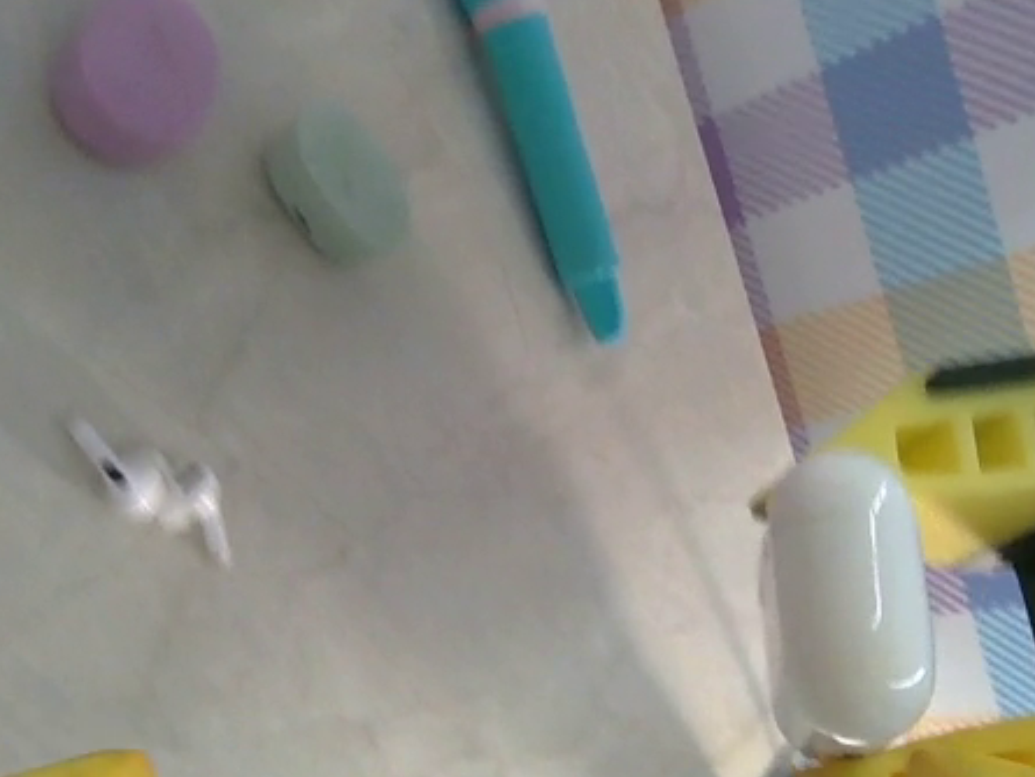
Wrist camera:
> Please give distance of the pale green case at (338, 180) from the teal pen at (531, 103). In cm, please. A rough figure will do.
16 cm
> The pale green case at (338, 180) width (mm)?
56 mm
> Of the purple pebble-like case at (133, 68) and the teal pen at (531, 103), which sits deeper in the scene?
The teal pen
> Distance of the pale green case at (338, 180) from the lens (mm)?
334 mm
